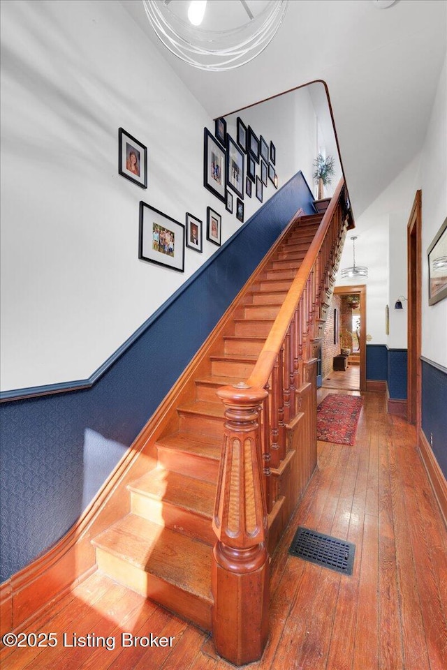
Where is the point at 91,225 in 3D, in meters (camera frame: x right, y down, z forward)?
(-0.69, -0.57, 1.56)

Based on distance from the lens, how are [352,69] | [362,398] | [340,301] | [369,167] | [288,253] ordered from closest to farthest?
[352,69]
[369,167]
[288,253]
[362,398]
[340,301]

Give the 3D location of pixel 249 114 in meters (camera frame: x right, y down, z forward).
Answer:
(0.30, -2.55, 3.46)

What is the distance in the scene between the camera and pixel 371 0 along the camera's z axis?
1541 millimetres

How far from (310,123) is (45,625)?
7785 mm

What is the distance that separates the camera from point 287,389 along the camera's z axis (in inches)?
68.9

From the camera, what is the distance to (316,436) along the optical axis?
2525 mm

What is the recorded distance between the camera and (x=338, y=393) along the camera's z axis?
616 centimetres

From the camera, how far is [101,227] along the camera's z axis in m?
1.62

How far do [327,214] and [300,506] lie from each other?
2.76 metres

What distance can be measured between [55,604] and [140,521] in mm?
468

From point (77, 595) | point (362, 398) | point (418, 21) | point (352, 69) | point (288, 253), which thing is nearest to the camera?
point (77, 595)

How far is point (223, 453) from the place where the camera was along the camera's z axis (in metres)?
1.10

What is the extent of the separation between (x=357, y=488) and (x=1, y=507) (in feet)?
7.22

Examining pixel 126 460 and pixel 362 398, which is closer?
pixel 126 460

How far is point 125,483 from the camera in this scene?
1711 mm

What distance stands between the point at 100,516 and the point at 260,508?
0.96 m

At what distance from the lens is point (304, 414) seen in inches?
82.3

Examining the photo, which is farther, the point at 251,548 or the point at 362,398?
the point at 362,398

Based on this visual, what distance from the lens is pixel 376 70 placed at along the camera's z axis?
201 cm

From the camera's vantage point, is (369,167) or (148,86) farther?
(369,167)

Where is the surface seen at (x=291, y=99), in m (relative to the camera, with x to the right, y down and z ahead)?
(1.12, -3.88, 4.93)

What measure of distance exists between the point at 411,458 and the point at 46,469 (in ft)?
9.57
